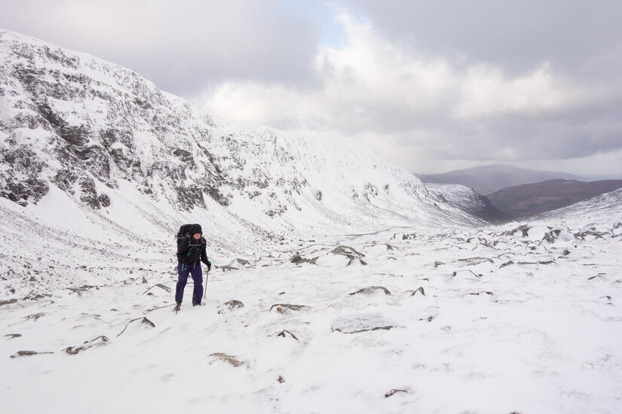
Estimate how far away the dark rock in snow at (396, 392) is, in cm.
344.1
